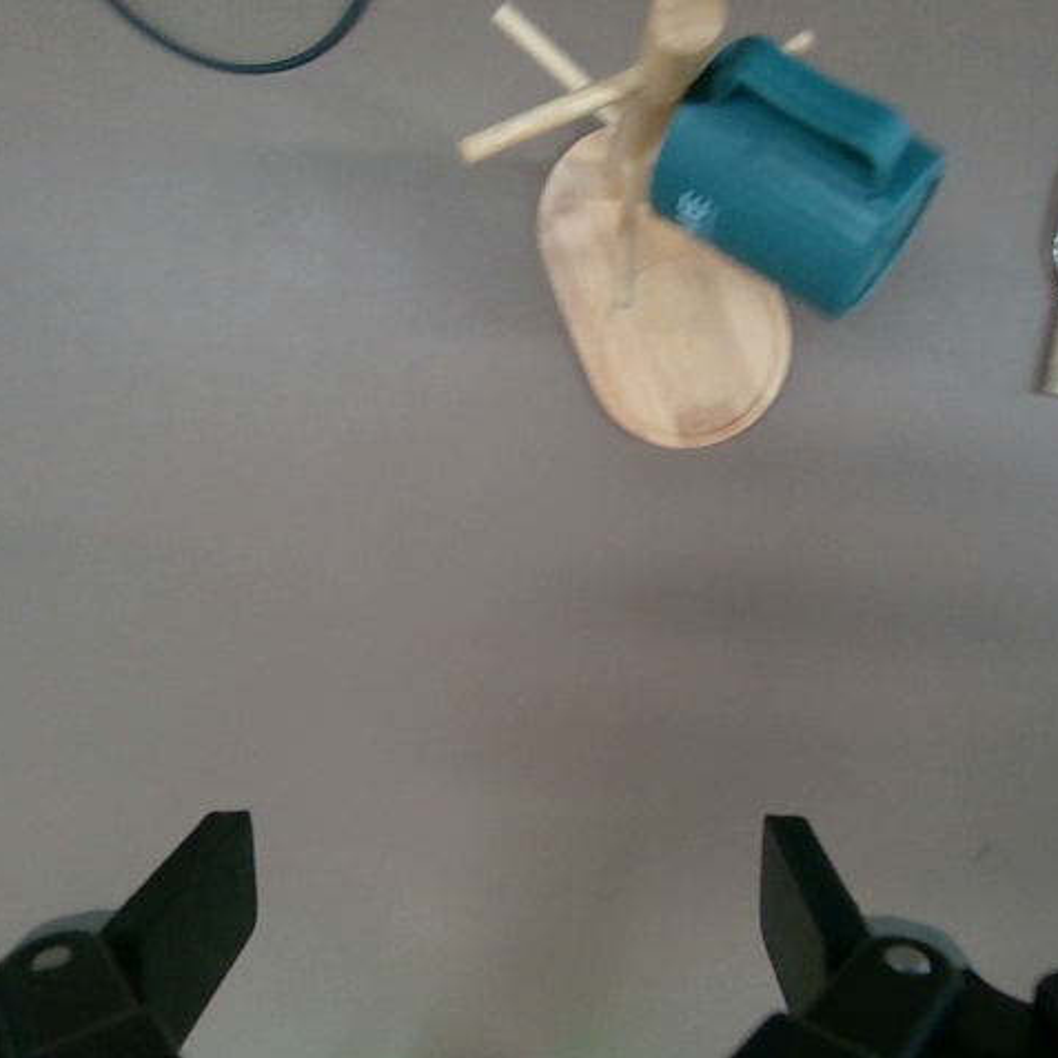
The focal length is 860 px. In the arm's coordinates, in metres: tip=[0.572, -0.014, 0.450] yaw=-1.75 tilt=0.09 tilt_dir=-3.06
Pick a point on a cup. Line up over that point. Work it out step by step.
Cup: at (799, 174)
Going straight down, the gripper lands at: (532, 521)
Offset right in the image: about 0.108 m
Offset up in the image: about 0.170 m
Image right, in the arm's axes = (cos(yaw), sin(yaw)) = (cos(-1.75), sin(-1.75)) = (-0.178, -0.984)
Image up, in the arm's axes = (-sin(yaw), cos(yaw)) = (0.984, -0.178)
Move = offset right * image right + offset up * image up = 0.108 * (-0.178, -0.984) + 0.170 * (0.984, -0.178) = (0.148, -0.137) m
Target = tip + move = (0.572, -0.014) + (0.148, -0.137) = (0.720, -0.151) m
Length of the move = sqrt(0.148^2 + (-0.137)^2) = 0.202 m
Lined up already (within 0.02 m)? 0.202 >= 0.02, so no
